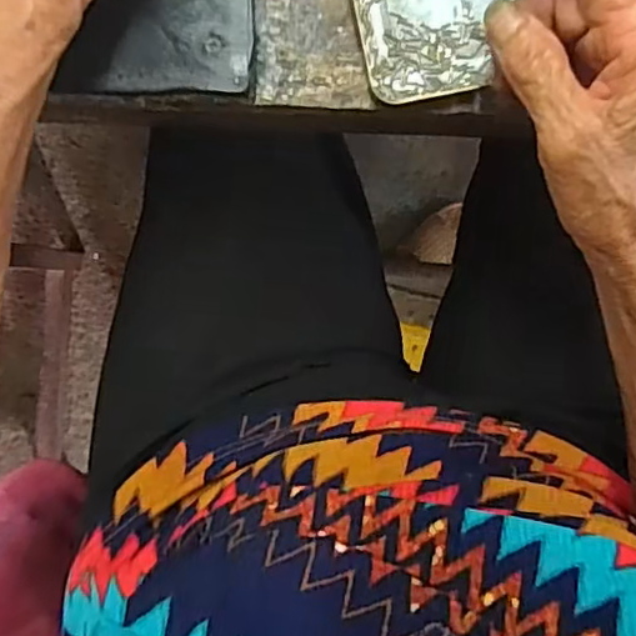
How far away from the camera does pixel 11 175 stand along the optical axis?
268mm

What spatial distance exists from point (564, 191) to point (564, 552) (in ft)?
0.467

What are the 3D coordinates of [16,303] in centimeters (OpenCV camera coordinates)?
(-37.8, -2.5, 97.8)

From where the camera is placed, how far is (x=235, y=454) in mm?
383

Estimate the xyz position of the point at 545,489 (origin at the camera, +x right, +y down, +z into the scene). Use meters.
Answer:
(0.105, 0.077, 0.332)

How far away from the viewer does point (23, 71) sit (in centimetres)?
25.4

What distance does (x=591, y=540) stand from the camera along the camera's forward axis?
292 mm

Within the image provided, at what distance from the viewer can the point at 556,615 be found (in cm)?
26.9

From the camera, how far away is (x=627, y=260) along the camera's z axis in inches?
10.08

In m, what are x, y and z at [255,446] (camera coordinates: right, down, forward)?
(-0.029, 0.063, 0.379)

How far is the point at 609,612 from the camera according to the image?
0.872ft

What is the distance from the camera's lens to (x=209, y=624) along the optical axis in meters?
0.280

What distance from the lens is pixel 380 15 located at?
0.306 metres
